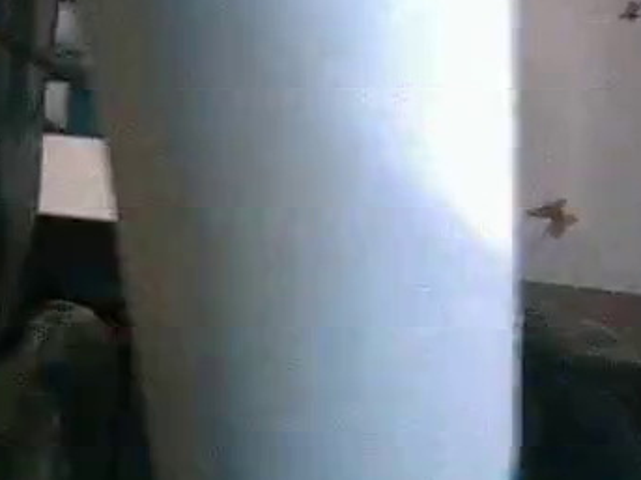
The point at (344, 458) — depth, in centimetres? 7.3
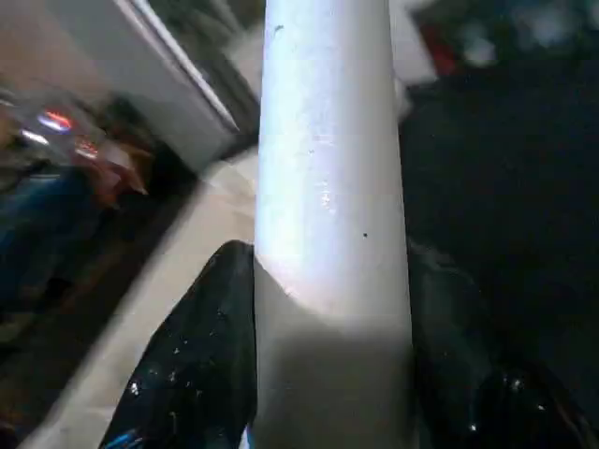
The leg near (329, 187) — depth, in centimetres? 8.5
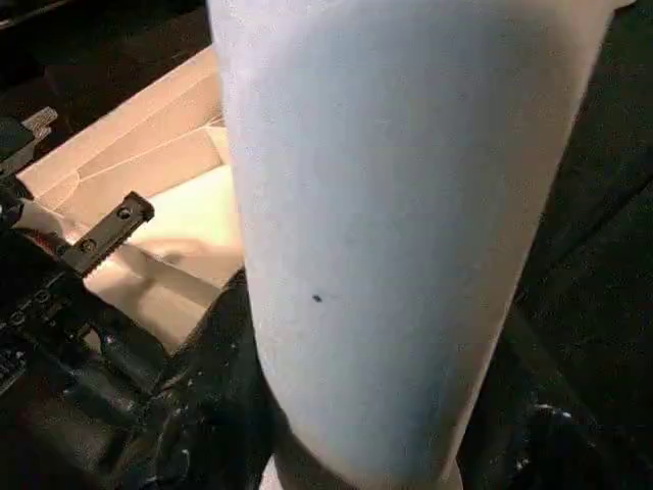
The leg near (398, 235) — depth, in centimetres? 4.7
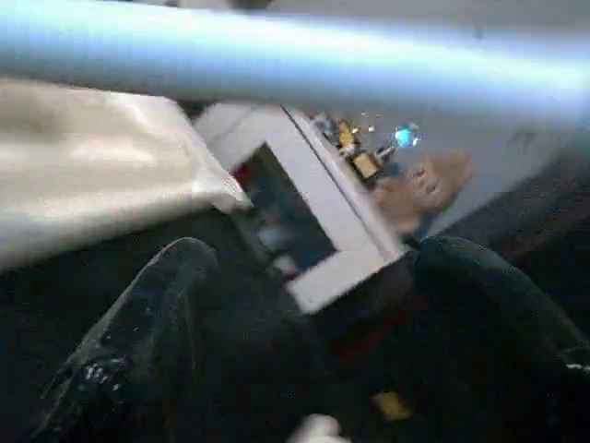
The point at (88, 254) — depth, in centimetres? 30.2
